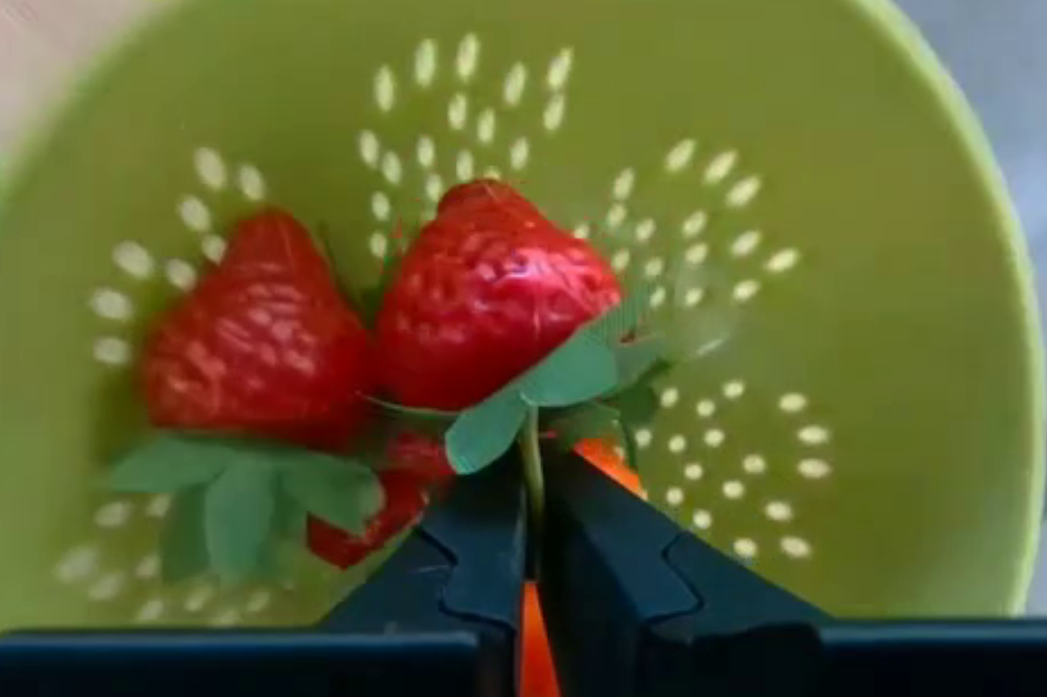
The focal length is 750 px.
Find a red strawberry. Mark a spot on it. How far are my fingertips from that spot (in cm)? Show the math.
Where the fingertips would meet: at (541, 480), depth ≈ 10.9 cm
Red strawberry: at (260, 348), depth ≈ 9.7 cm
Ahead = object depth − fingertip depth = 9.7 − 10.9 = -1.2 cm
Right of the fingertips ≈ -3.8 cm
Down from the fingertips ≈ -1.9 cm
Distance = √(ahead² + right² + down²) = √((-1.2)² + (-3.8)² + (-1.9)²) = 4.4 cm
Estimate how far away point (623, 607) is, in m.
0.06
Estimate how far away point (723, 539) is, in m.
0.15
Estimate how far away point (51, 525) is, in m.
0.09
